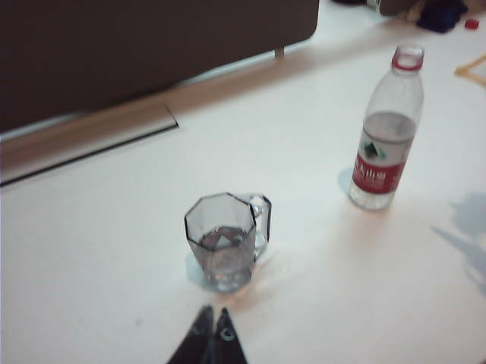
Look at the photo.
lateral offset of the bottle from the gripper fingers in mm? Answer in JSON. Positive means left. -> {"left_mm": -172}
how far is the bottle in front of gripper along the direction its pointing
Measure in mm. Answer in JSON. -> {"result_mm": 326}
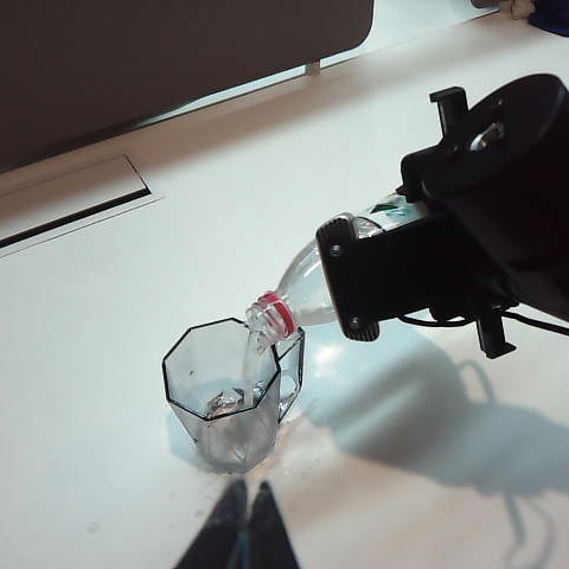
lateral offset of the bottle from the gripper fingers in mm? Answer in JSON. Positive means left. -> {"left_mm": -5}
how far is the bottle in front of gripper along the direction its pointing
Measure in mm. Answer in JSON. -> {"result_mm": 228}
